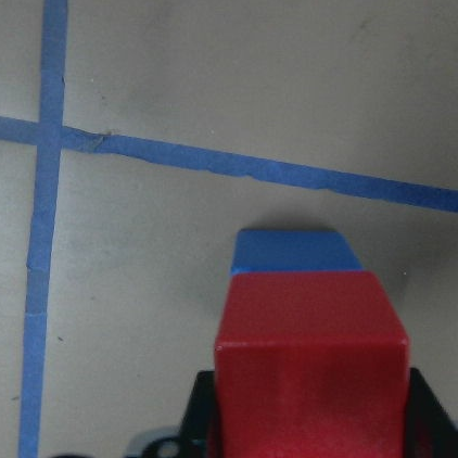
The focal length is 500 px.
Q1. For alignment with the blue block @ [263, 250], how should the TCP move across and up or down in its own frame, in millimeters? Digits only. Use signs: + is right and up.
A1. (-15, 41)

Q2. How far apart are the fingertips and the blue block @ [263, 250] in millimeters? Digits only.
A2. 63

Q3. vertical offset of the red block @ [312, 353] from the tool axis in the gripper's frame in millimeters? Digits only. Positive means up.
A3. 28

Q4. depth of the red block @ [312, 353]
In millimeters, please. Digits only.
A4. 125

